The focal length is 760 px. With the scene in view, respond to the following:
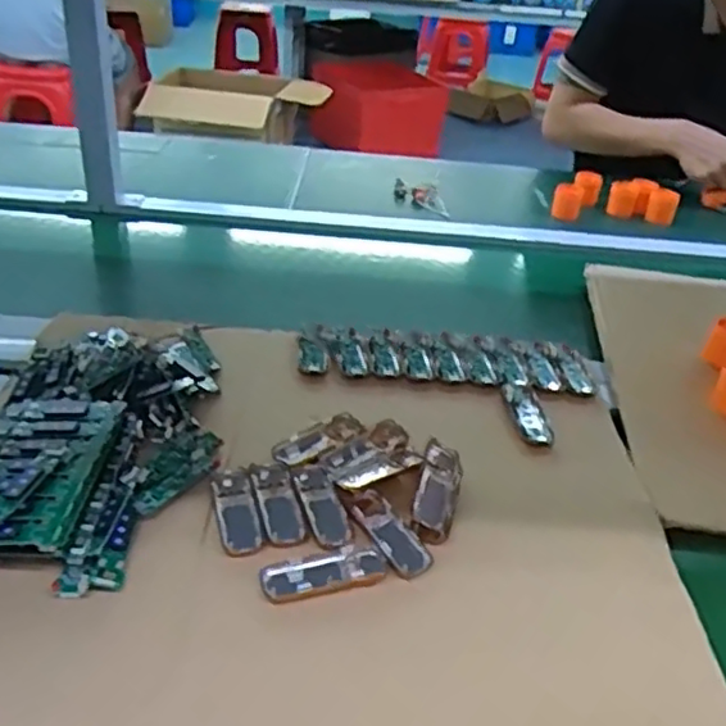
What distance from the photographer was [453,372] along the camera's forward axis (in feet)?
2.33

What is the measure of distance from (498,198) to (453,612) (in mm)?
959

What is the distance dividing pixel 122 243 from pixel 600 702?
0.86 meters

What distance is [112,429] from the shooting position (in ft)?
1.92

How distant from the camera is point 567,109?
125.6cm

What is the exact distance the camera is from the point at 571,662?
0.45 meters

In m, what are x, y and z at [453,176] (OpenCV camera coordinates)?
(0.148, -0.305, 1.244)

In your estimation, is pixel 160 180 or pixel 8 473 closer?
pixel 8 473

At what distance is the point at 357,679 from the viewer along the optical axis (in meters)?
0.44

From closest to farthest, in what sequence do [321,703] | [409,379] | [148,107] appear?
[321,703] < [409,379] < [148,107]

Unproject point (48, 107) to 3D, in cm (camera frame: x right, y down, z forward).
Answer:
(-101.5, -82.5, 245.0)

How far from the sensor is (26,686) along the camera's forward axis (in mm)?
425

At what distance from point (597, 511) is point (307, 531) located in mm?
257

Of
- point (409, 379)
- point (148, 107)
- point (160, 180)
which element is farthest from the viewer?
point (148, 107)

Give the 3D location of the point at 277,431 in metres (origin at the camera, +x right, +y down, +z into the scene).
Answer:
(-0.069, 0.056, 0.618)

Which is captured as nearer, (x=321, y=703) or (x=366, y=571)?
(x=321, y=703)

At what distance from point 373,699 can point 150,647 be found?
13.5cm

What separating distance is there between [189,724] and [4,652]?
4.72 inches

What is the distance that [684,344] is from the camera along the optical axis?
82.9 centimetres

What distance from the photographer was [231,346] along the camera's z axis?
2.394 ft

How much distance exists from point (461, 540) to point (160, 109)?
2171mm

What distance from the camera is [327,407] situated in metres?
0.67

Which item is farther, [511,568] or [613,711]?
[511,568]
